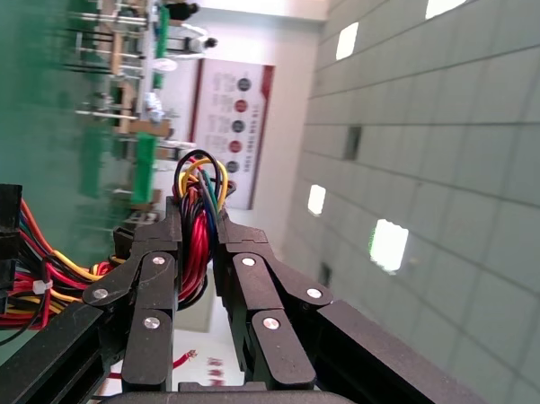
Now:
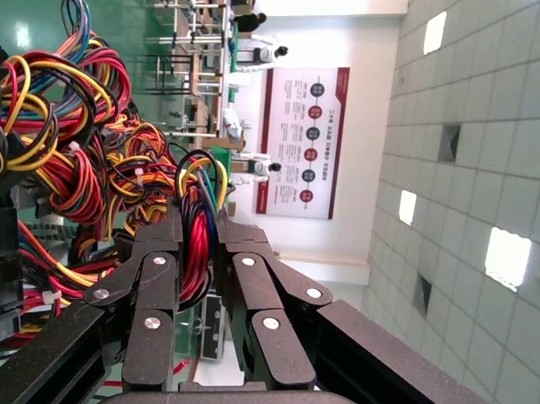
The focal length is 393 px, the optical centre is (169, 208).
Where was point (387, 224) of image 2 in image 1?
[299, 215]
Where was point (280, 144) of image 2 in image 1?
[207, 135]
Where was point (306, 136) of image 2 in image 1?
[232, 129]
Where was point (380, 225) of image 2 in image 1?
[294, 216]
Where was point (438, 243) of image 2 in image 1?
[339, 233]
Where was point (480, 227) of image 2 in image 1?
[370, 219]
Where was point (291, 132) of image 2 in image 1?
[218, 124]
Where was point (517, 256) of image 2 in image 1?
[398, 244]
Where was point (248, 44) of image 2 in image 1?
[179, 32]
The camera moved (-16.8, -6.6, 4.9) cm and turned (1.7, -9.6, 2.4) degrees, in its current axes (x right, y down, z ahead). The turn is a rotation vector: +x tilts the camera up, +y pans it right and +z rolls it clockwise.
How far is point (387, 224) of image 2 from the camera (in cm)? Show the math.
In image 1: (299, 215)
Lens distortion: small
Without the rotation = (299, 215) rotated by (-1.7, 9.6, -2.4) degrees = (378, 220)
Disparity in x = 378 - 387 = -9 px, too small to triangulate
Depth ≈ 728.9 cm
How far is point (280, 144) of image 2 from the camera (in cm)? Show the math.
In image 1: (207, 135)
Lens distortion: small
Without the rotation = (207, 135) rotated by (-1.7, 9.6, -2.4) degrees = (272, 142)
Disparity in x = 272 - 280 = -8 px, too small to triangulate
Depth ≈ 839.1 cm
